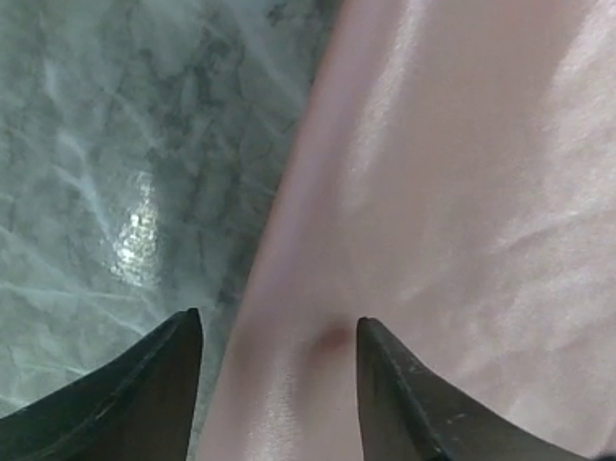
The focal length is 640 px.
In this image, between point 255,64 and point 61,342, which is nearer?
point 255,64

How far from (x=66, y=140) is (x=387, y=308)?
90mm

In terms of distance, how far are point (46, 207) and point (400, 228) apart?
87mm

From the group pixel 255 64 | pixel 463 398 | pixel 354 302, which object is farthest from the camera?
pixel 354 302

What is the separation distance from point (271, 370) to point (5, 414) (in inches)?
3.05

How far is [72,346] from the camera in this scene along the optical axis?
0.554 ft

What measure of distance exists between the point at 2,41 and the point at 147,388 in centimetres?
8.9

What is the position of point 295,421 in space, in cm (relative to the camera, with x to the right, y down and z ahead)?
(-0.3, 5.1, 17.0)

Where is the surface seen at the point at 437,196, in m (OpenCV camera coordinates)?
(0.032, -0.008, 0.159)

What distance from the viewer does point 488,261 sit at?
166 millimetres

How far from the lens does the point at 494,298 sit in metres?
0.170

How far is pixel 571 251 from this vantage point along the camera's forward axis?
6.55 inches

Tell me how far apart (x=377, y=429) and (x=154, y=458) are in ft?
0.123

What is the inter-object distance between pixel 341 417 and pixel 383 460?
0.078 meters

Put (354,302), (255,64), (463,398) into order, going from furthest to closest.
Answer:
(354,302) > (255,64) > (463,398)

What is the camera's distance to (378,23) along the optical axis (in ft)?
0.469

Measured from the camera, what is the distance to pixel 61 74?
0.469 ft

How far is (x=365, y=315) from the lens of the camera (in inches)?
6.62

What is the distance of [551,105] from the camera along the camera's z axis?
5.98 inches

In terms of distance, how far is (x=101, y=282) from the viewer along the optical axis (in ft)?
0.532

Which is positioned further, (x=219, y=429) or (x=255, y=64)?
(x=219, y=429)

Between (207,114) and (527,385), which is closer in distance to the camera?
(207,114)

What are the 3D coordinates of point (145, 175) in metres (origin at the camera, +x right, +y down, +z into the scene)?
(-0.039, -0.013, 0.153)
